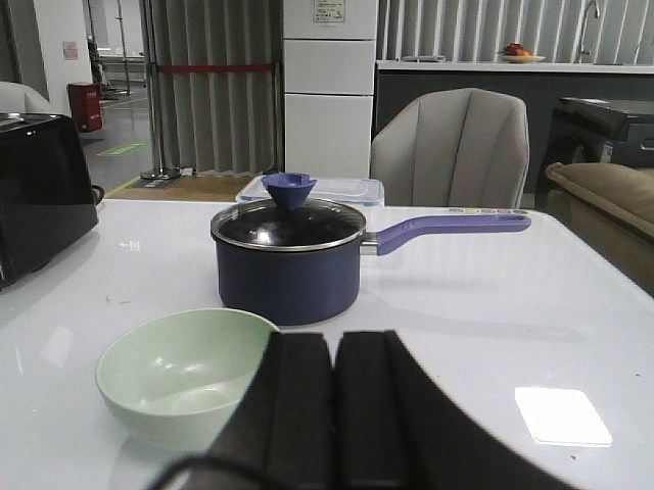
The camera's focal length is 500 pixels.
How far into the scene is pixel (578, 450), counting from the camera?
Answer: Roughly 0.367m.
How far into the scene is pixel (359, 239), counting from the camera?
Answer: Roughly 0.536m.
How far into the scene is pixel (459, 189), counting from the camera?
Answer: Roughly 1.582m.
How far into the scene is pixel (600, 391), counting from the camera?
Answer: Roughly 0.431m.
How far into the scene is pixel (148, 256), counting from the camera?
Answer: Roughly 0.682m.
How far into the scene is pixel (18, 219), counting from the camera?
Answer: Roughly 0.584m.
